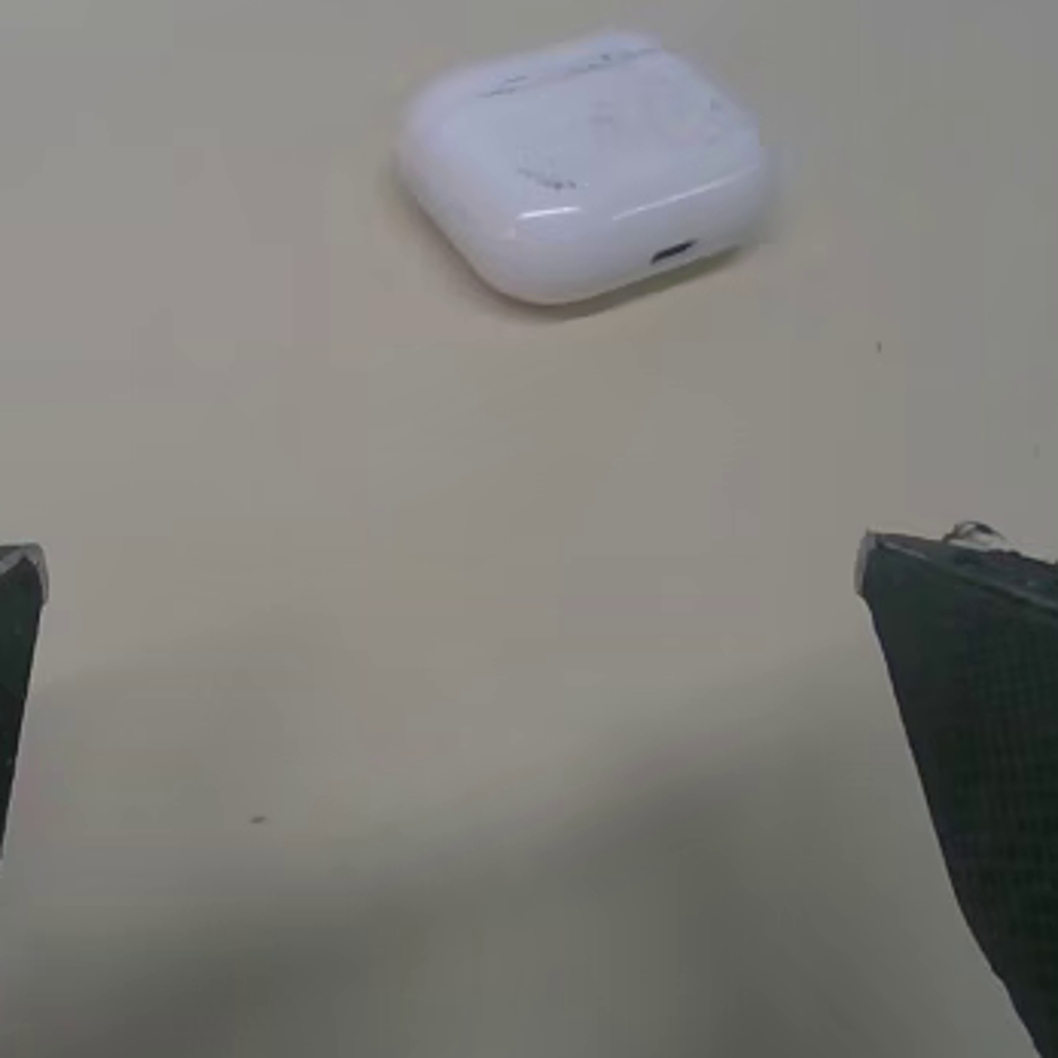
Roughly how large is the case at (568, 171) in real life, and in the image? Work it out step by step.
Physical size ≈ 5.4 cm
Endpoints: (425, 213), (753, 119)
Size in pixels = √((753 − 425)² + (213 − 119)²) = 341 px
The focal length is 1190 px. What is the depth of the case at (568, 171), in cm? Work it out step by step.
Distance from the camera = focal length × physical size / size in pixels = 1190 × 5.4 / 341 = 18.8 cm
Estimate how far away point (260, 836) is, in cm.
11.4
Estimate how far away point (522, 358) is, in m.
0.170
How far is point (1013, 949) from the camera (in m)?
0.078
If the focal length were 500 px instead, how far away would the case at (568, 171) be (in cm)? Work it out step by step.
Distance from the camera = focal length × physical size / size in pixels = 500 × 5.4 / 341 = 7.9 cm
